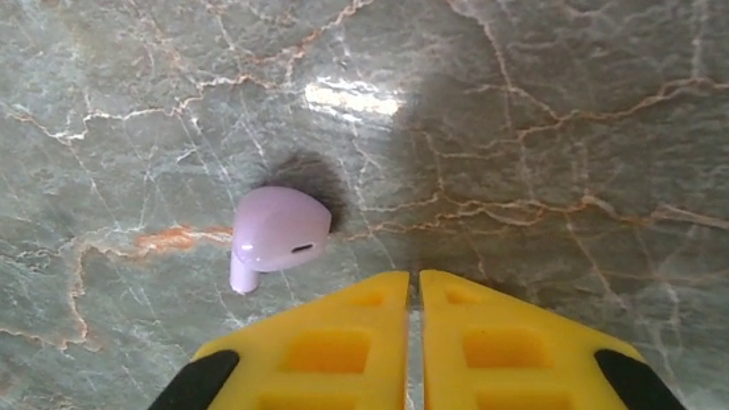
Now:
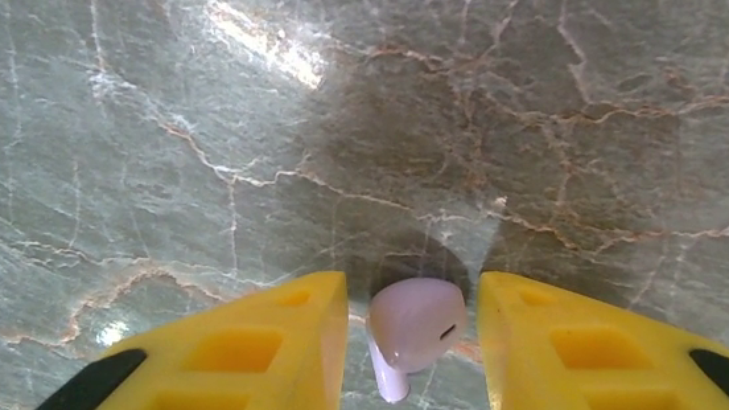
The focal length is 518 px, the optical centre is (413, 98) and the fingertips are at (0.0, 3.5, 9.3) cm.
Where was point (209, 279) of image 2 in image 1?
[111, 239]
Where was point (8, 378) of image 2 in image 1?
[81, 384]
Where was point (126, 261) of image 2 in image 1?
[68, 245]
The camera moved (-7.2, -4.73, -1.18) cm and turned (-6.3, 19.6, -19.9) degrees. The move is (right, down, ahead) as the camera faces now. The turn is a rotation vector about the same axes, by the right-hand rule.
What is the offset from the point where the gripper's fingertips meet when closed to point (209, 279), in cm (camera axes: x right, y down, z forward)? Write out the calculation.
In image 1: (111, 239)
Lens distortion: small
Corrected for the turn = (111, 239) rotated by (6.3, -19.6, 19.9) degrees = (-225, 34)
Parallax in x = -225 - 209 = -434 px
Pixels from centre = -225 - 413 = -638 px
Depth = (focal length * move right - pixels from centre * move ahead) / parallax = (518 * (-7.2) - (-638) * (-1.18)) / (-434) = (-3729.6 - 752.84) / (-434) = -4482.44 / (-434) = 10.3 cm
Right of the camera = (x - centre x) * depth / focal length = (209 - 413) * 10.3 / 518 = -4.1 cm
Down from the camera = (y - centre y) * depth / focal length = (279 - 98) * 10.3 / 518 = 3.6 cm
Offset = (right, down, depth) - fingertips = (-4.1, 3.6, 10.3) - (0.0, 3.5, 9.3) = (-4.1, 0.1, 1.0) cm
Would closing now pinch that exact spot? maybe
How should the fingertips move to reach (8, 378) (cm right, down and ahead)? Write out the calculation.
In image 1: (81, 384)
Lens distortion: small
Corrected for the turn = (81, 384) rotated by (6.3, -19.6, 19.9) degrees = (-335, 204)
Parallax in x = -335 - 8 = -343 px
Pixels from centre = -335 - 413 = -748 px
Depth = (focal length * move right - pixels from centre * move ahead) / parallax = (518 * (-7.2) - (-748) * (-1.18)) / (-343) = (-3729.6 - 882.64) / (-343) = -4612.24 / (-343) = 13.4 cm
Right of the camera = (x - centre x) * depth / focal length = (8 - 413) * 13.4 / 518 = -10.5 cm
Down from the camera = (y - centre y) * depth / focal length = (378 - 98) * 13.4 / 518 = 7.2 cm
Offset = (right, down, depth) - fingertips = (-10.5, 7.2, 13.4) - (0.0, 3.5, 9.3) = (-10.5, 3.7, 4.1) cm
Would closing now pinch that exact spot? no
